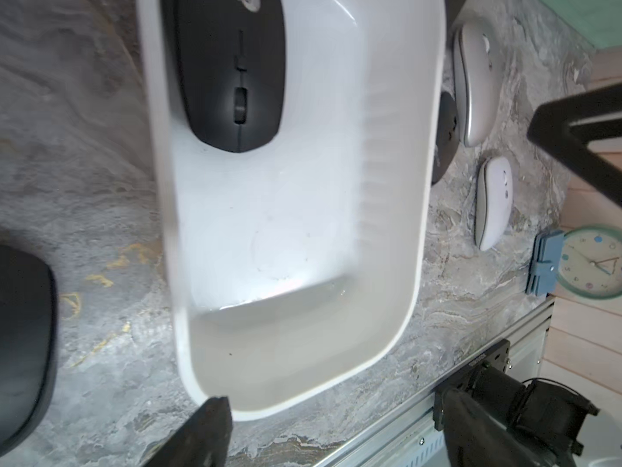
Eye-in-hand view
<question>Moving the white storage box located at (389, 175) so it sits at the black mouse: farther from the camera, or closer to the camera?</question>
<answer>closer</answer>
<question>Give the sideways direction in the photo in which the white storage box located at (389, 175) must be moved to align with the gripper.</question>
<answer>left</answer>
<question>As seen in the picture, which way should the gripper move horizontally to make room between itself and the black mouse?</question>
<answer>right</answer>
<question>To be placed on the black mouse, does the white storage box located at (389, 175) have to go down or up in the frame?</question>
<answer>up</answer>
